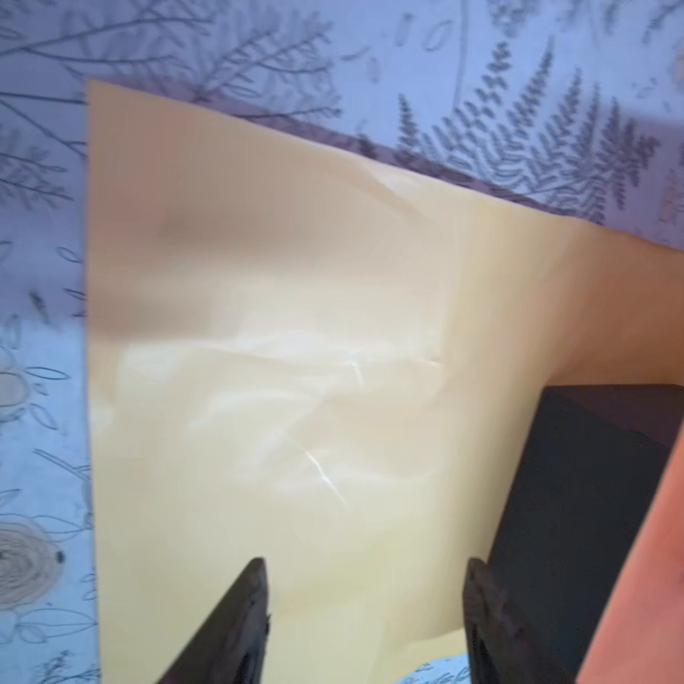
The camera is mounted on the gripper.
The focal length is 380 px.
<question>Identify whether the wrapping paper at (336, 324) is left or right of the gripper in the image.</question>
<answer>Pretty sure it's left.</answer>
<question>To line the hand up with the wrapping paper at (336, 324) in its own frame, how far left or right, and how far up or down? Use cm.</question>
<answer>Shift 1 cm to the left and 3 cm up.</answer>
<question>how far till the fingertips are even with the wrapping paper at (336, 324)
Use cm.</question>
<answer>Approx. 8 cm.</answer>
